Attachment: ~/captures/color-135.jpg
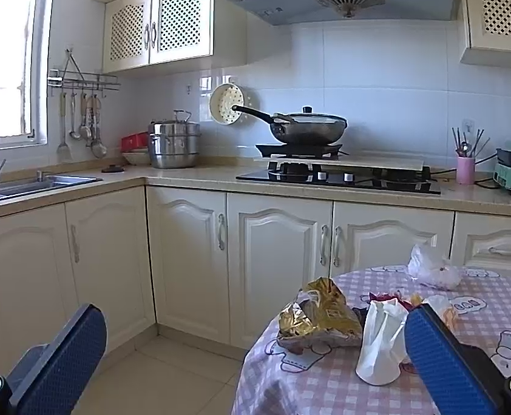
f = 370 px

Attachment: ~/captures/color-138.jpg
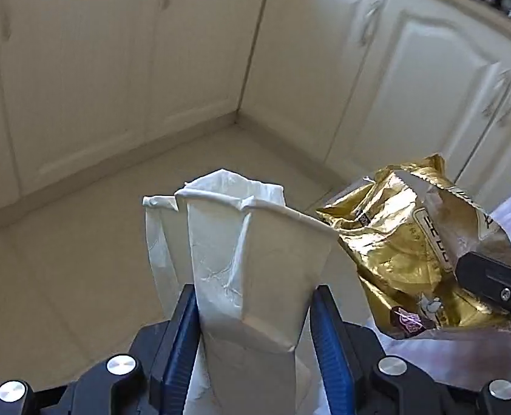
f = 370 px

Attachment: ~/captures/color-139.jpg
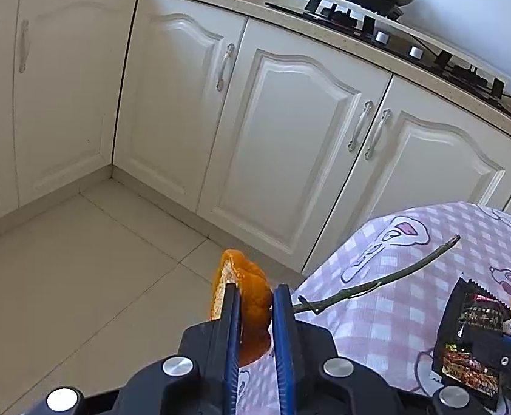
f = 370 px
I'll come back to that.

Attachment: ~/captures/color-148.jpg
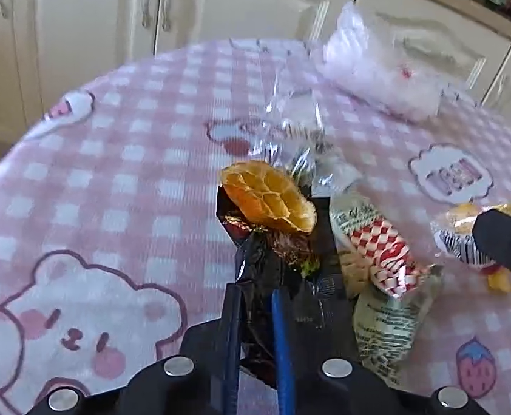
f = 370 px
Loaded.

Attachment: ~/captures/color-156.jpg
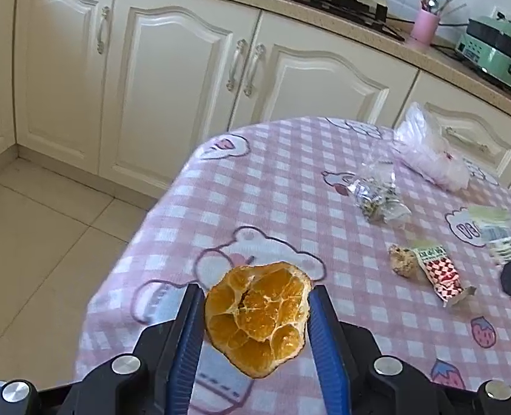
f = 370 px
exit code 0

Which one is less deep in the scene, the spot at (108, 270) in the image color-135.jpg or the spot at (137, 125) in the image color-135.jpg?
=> the spot at (108, 270) in the image color-135.jpg
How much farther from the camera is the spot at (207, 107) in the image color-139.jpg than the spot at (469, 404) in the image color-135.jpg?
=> 100 cm
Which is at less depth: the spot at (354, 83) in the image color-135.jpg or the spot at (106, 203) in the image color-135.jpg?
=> the spot at (106, 203) in the image color-135.jpg
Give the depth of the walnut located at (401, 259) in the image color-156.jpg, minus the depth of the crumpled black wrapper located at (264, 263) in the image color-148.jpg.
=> 13 cm
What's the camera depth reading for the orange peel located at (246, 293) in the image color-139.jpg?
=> 12 cm
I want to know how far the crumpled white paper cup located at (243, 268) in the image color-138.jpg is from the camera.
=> 11 cm
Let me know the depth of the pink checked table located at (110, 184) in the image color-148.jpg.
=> 18 cm
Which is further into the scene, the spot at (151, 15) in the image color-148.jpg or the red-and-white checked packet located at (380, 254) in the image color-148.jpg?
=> the spot at (151, 15) in the image color-148.jpg
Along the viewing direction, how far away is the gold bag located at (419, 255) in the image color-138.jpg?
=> 17 cm
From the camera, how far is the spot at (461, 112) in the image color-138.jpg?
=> 88 cm
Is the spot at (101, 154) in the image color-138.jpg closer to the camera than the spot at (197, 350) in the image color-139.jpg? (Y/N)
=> N
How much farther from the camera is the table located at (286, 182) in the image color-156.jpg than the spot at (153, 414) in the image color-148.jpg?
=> 25 cm
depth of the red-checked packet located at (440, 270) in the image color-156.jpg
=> 27 cm
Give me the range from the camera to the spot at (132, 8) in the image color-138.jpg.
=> 78 cm
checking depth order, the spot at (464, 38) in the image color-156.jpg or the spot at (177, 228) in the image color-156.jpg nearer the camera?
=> the spot at (177, 228) in the image color-156.jpg
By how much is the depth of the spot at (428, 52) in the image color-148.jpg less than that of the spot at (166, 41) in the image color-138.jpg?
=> 21 cm
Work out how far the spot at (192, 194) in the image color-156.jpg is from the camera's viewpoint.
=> 27 cm
